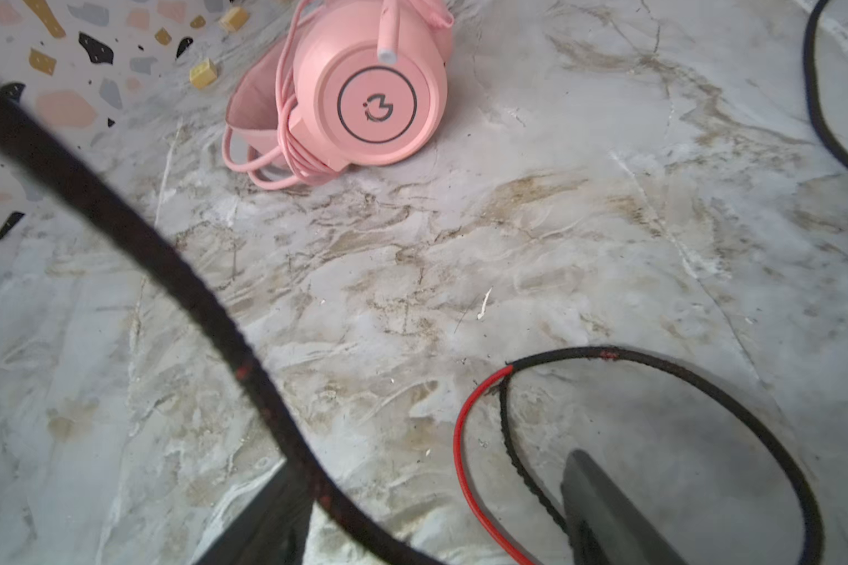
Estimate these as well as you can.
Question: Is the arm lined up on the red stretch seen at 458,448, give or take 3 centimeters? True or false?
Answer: false

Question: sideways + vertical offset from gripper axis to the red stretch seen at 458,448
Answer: right by 1.1 centimeters, then down by 6.9 centimeters

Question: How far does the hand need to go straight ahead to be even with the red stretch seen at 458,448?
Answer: about 5.9 centimeters

